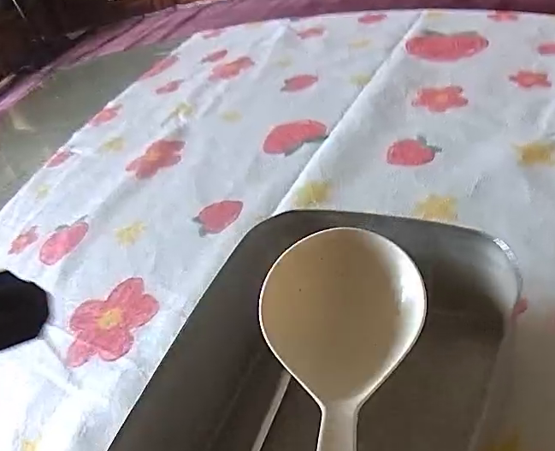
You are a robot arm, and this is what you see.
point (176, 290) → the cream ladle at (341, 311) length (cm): 16.5
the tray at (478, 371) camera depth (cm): 20.7
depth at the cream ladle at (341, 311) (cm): 16.7
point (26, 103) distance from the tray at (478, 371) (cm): 84.0
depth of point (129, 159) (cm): 47.0
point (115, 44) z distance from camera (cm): 134.5
